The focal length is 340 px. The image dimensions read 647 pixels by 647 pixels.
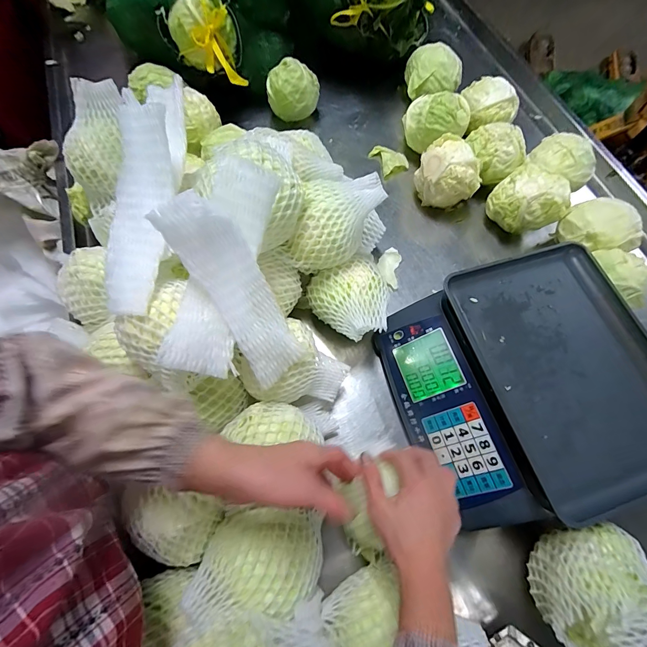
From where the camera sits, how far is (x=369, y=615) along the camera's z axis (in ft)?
1.18

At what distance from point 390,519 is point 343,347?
0.29 metres

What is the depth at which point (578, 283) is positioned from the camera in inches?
19.38

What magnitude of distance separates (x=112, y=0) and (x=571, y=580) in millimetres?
1079

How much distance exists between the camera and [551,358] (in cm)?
45.5

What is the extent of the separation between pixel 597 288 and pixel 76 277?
29.03 inches

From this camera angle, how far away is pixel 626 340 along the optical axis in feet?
1.52

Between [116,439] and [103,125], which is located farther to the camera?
[103,125]

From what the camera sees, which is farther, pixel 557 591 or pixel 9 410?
pixel 557 591

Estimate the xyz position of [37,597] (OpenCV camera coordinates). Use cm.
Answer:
(-16.0, 15.3, 18.7)

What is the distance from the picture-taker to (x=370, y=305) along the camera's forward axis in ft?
1.61

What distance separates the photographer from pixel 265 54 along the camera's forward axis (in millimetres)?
698

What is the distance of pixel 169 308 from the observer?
0.38 m

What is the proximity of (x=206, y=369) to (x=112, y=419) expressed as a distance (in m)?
0.11

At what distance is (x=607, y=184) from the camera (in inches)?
28.41

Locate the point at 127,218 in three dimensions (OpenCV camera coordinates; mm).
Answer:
(-224, -121, 385)

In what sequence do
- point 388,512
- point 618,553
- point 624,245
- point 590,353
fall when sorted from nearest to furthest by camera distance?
point 388,512, point 618,553, point 590,353, point 624,245

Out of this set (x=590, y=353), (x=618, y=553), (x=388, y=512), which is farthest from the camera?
(x=590, y=353)

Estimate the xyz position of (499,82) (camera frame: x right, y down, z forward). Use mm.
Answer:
(349, -479, 669)

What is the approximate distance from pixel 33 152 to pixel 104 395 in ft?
1.98

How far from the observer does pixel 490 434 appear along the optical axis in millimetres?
442

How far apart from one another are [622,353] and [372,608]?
1.495 ft

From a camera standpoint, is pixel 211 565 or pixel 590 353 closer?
pixel 211 565
